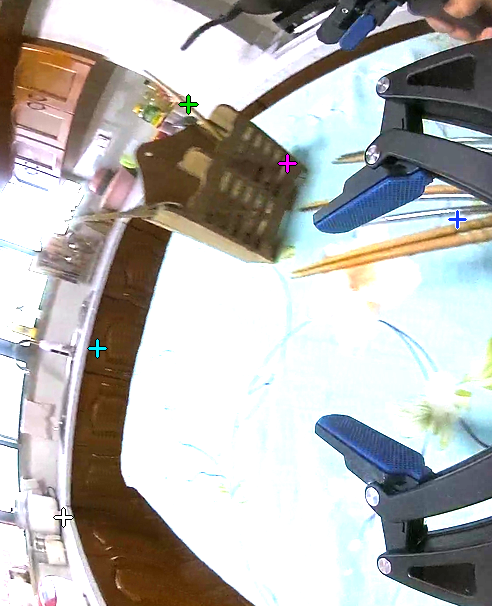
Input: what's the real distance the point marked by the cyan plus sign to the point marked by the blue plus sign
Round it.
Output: 125 cm.
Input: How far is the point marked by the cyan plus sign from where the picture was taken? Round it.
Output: 107 cm.
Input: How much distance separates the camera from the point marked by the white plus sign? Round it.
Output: 84 cm.
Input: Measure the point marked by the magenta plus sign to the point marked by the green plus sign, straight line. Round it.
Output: 14 cm.
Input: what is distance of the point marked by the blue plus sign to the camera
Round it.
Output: 16 cm.
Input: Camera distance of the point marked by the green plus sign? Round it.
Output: 26 cm.
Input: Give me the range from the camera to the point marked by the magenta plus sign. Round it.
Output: 30 cm.
